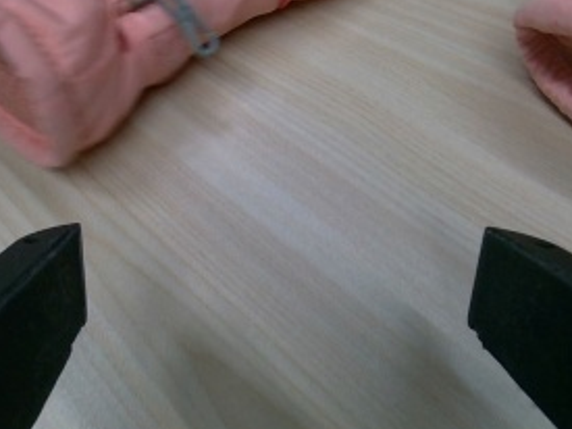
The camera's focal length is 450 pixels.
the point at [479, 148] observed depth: 5.7 inches
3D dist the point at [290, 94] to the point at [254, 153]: 1.0 inches
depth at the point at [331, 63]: 6.4 inches
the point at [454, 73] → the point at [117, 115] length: 4.4 inches
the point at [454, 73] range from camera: 6.2 inches
